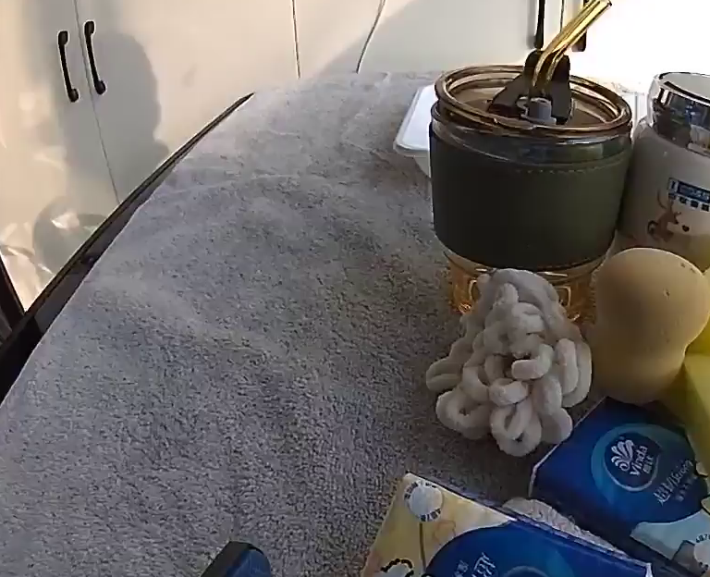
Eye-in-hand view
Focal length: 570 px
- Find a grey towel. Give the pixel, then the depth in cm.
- (231, 315), 31.2 centimeters
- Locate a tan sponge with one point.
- (647, 334)
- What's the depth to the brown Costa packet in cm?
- This photo doesn't show any brown Costa packet.
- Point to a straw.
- (572, 28)
